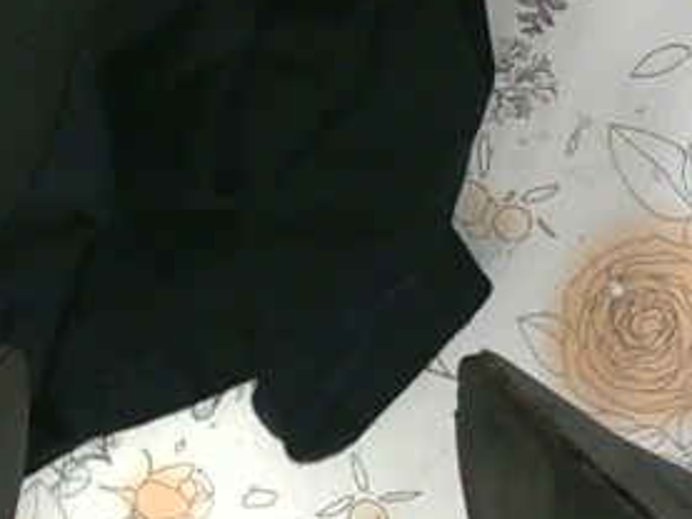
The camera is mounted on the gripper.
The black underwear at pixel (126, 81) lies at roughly 0.20 metres from the camera.
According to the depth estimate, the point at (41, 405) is 0.24 metres from the camera.
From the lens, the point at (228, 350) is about 0.24 metres away.
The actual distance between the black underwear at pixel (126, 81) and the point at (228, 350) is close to 0.07 metres.
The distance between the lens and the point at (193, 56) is 0.19 metres.
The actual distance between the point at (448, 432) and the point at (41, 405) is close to 0.09 metres.
